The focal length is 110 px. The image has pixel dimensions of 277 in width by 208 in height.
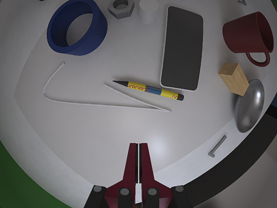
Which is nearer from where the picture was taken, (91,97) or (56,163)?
(91,97)

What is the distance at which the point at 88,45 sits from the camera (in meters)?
0.132

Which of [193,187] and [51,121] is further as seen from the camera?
[193,187]

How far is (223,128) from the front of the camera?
0.215m

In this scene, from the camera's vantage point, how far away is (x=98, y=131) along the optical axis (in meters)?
0.210

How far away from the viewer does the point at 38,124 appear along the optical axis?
0.208m

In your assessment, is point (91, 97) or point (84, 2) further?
point (91, 97)

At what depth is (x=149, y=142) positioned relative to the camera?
21.9 cm

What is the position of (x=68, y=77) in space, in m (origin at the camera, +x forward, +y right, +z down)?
(0.176, -0.132, -0.050)

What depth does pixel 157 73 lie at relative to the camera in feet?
0.583

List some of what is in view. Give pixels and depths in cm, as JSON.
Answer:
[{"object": "phone", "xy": [181, 49], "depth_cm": 15.8}, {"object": "block", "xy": [234, 78], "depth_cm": 13.8}, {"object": "hex key", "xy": [216, 146], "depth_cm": 22.5}, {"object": "mug", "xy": [241, 42], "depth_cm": 11.5}, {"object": "nut", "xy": [121, 12], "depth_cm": 12.8}, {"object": "marker", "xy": [151, 89], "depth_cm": 17.5}]

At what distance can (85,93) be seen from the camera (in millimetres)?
186

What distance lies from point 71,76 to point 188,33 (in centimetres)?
22.2

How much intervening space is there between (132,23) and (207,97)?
0.643 ft

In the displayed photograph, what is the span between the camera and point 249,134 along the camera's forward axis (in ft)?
4.636

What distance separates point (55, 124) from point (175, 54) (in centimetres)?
29.0

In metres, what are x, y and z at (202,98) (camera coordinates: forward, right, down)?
(0.191, 0.125, -0.011)

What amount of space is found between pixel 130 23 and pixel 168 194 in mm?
214
